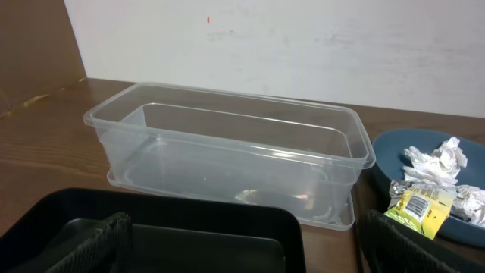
- Measure how far the black tray @ (198,236) sits above or below the gripper's centerline in the wrist view.
- 14.5 centimetres down.
- Still short of the black tray @ (198,236) after the jaws advance 30 centimetres straight ahead? Yes or no?
- No.
- left or right of the gripper, the black tray @ (198,236)?
- Left.
- How far does the TCP still need to travel forward to reach the level of the dark blue plate @ (389,144)?
- 27.8 centimetres.
